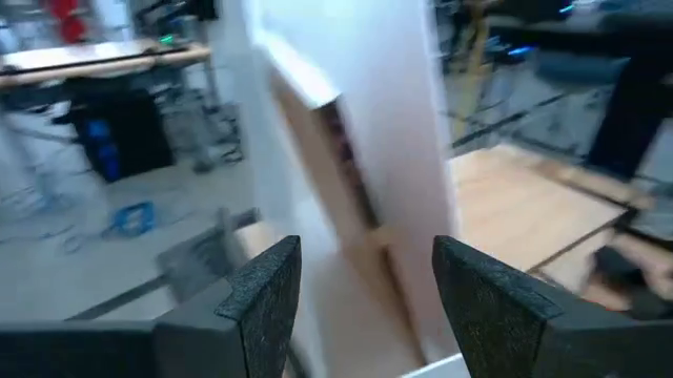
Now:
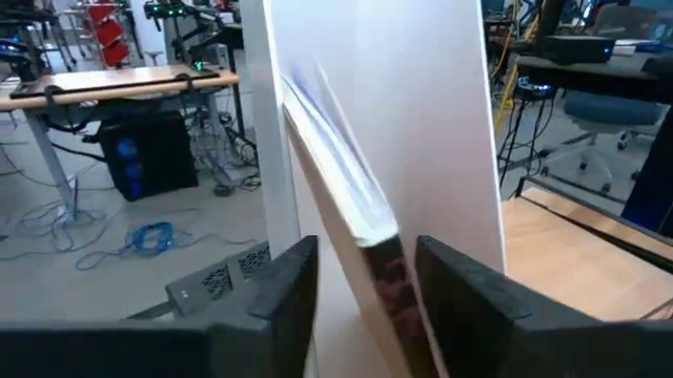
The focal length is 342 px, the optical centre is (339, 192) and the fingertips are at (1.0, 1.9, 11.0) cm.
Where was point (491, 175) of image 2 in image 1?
[432, 115]
